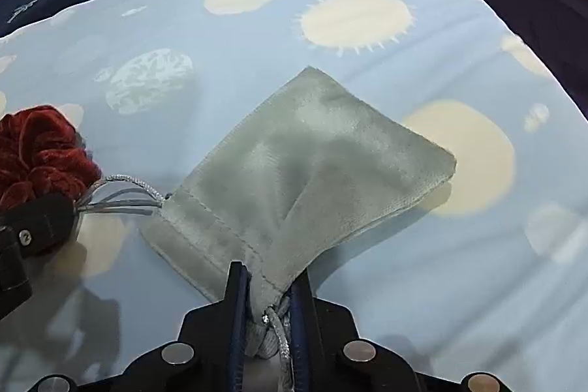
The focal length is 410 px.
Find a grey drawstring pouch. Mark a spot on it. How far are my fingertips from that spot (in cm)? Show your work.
Where the fingertips would meet: at (272, 288), depth ≈ 12.9 cm
Grey drawstring pouch: at (315, 169), depth ≈ 13.8 cm
Forward = object depth − fingertip depth = 13.8 − 12.9 = 0.9 cm
Right of the fingertips ≈ 1.5 cm
Down from the fingertips ≈ -3.9 cm
Total distance = √(forward² + right² + down²) = √(0.9² + 1.5² + (-3.9)²) = 4.3 cm
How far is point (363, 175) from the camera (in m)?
0.13
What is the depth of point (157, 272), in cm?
13.7
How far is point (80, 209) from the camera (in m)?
0.16
